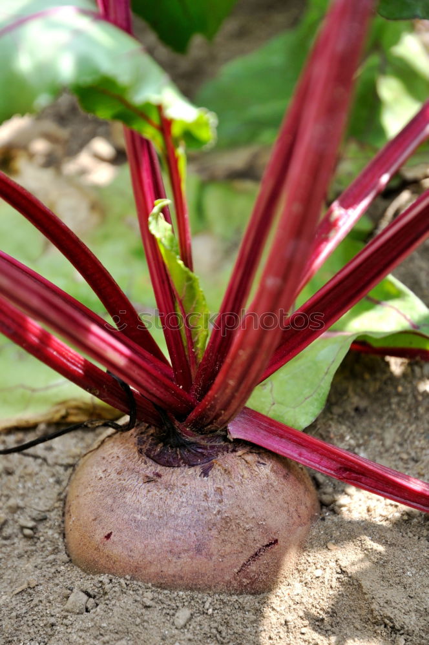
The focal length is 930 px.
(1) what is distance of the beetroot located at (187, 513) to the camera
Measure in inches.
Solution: Roughly 12.3 in.
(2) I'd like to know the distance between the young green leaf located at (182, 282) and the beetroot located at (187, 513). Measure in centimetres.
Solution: Roughly 7.9 cm.
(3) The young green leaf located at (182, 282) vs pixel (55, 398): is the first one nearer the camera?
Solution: Yes.
